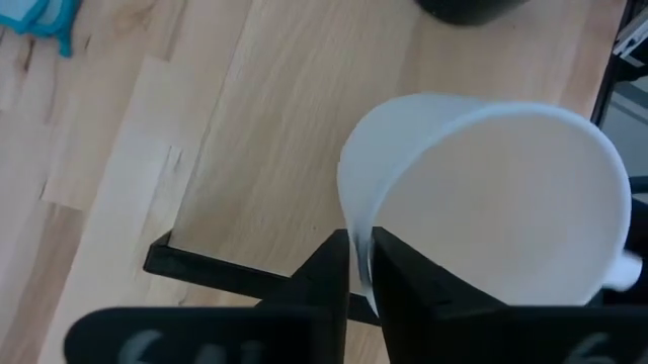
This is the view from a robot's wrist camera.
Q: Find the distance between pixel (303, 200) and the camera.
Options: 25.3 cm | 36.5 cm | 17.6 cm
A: 17.6 cm
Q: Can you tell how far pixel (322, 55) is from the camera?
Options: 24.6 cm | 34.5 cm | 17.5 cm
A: 17.5 cm
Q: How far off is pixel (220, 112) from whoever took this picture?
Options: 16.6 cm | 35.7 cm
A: 16.6 cm
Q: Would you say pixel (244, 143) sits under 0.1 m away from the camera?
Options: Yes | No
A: No
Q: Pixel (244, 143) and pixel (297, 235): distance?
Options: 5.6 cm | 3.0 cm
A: 5.6 cm
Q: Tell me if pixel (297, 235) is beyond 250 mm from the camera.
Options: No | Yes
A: No
